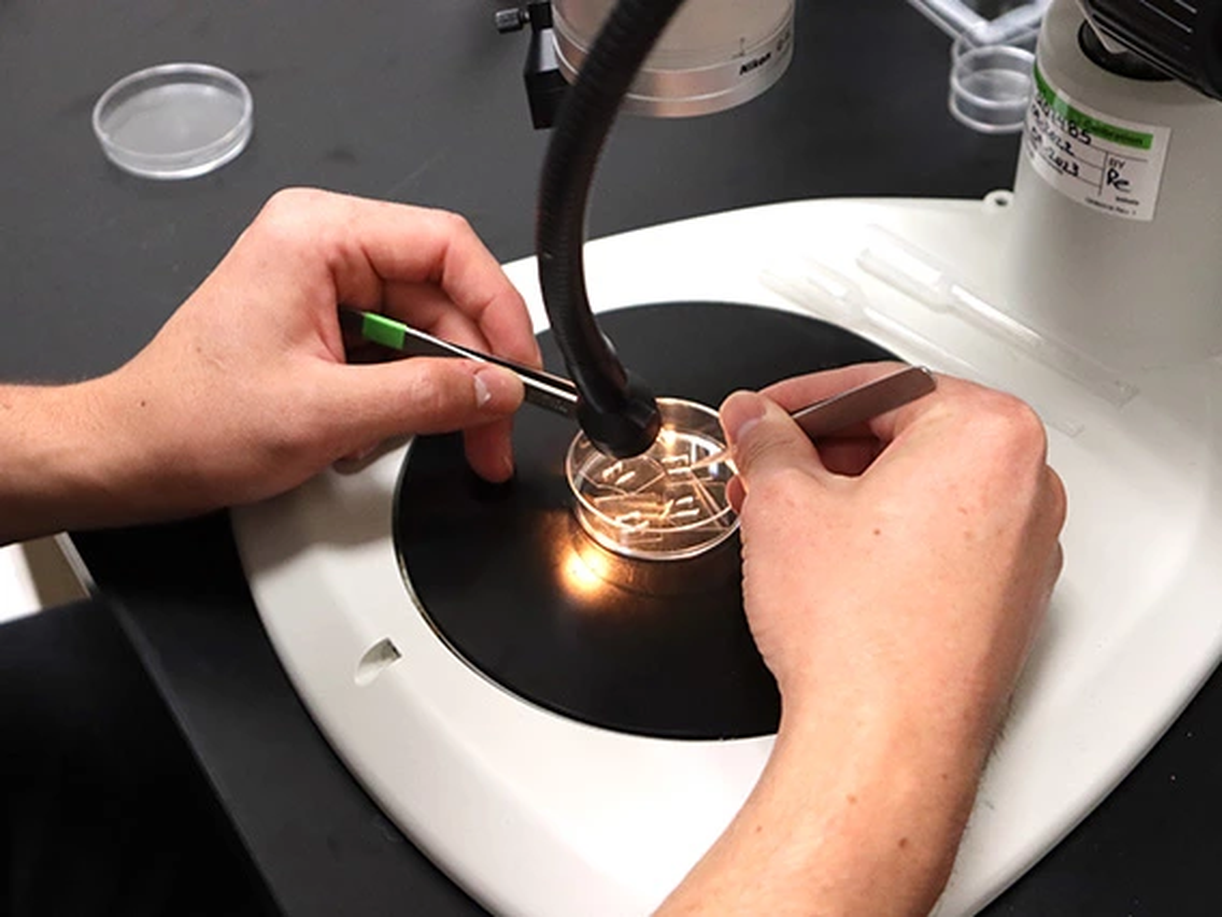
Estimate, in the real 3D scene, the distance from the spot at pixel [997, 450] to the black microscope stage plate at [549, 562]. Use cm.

Approx. 15 centimeters.

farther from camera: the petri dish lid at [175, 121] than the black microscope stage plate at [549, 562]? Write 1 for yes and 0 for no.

1

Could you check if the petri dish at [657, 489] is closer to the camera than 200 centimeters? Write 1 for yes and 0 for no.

1

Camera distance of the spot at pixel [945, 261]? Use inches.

Approx. 31 inches.

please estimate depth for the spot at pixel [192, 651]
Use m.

Approx. 0.71 meters.

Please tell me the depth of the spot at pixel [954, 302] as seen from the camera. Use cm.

Approx. 77 centimeters.

